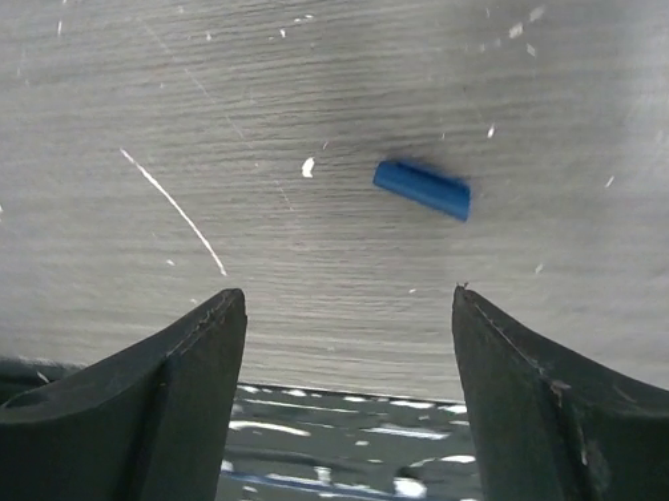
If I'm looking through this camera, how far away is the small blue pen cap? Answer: 21.5cm, roughly.
